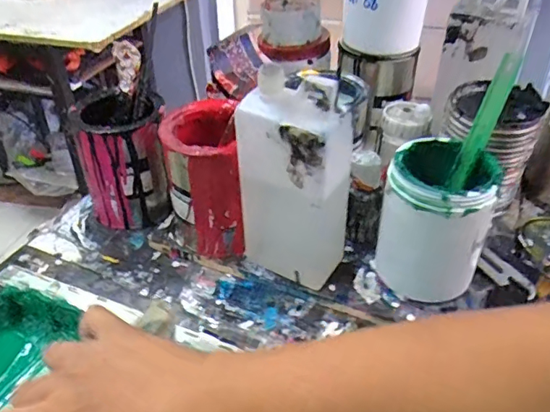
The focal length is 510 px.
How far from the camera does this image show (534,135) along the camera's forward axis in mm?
567

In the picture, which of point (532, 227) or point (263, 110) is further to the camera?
point (532, 227)

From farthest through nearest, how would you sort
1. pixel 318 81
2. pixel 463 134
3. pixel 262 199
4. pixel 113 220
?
pixel 113 220
pixel 463 134
pixel 262 199
pixel 318 81

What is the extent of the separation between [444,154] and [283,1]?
0.36m

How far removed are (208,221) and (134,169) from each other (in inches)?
4.64

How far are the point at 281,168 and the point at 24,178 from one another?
160.2cm

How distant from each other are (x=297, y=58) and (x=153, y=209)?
281 millimetres

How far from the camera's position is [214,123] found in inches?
22.33

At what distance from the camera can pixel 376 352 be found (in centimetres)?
28.9

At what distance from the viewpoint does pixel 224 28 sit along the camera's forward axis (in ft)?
7.15

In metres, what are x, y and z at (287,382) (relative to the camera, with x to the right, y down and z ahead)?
(0.007, 0.103, 0.297)

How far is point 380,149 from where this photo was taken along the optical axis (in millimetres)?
655

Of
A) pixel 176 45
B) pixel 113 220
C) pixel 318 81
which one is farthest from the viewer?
pixel 176 45

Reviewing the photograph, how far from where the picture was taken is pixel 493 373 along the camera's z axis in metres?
0.28

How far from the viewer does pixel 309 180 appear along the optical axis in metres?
0.45

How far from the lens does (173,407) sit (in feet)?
1.00

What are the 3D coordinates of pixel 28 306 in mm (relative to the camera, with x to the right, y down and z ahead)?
(-246, 100, 510)

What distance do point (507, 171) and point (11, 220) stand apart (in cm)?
208.3

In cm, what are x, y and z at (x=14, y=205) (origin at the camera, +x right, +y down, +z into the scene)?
(-109.7, -0.2, 215.0)

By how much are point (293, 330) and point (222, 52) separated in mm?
341

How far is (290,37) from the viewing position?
2.232 ft

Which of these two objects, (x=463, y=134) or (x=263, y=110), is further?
(x=463, y=134)

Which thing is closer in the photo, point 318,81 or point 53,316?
point 318,81
